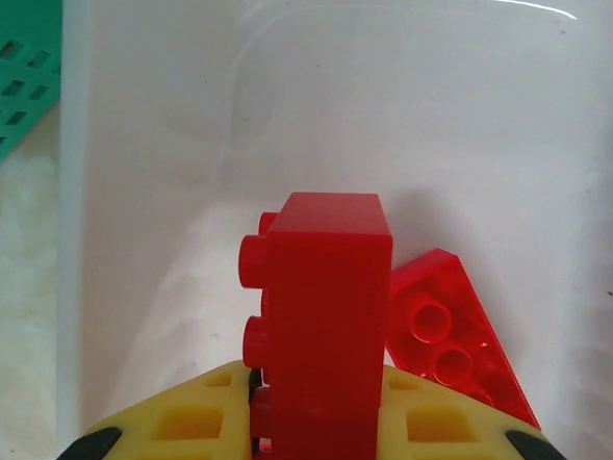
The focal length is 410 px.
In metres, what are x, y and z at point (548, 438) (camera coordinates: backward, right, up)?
(-0.148, 0.090, -0.077)

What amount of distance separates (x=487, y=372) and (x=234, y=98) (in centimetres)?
11.8

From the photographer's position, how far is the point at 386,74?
0.443ft

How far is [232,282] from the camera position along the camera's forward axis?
145mm

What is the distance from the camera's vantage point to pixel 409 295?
12.3 cm

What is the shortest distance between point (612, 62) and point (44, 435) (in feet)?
0.780

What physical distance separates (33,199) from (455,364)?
154 millimetres

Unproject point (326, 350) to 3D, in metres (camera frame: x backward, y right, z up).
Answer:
(-0.064, 0.003, -0.019)

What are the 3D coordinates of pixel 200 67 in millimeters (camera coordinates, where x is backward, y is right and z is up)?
(-136, -35, 54)

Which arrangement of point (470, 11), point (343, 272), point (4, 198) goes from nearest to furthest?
point (343, 272), point (470, 11), point (4, 198)

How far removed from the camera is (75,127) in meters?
0.142

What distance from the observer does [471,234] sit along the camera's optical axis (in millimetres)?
143

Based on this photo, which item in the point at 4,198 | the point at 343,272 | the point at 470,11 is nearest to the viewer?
the point at 343,272

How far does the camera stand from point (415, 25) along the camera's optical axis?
0.129m

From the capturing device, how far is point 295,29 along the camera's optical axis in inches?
5.03

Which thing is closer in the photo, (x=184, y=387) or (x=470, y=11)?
(x=184, y=387)

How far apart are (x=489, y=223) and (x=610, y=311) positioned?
0.051 metres

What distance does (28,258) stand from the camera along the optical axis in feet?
0.487

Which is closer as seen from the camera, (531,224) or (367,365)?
(367,365)

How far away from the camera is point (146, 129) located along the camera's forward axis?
14.2cm

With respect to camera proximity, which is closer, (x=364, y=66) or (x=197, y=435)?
(x=197, y=435)

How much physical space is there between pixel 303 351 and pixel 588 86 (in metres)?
0.129
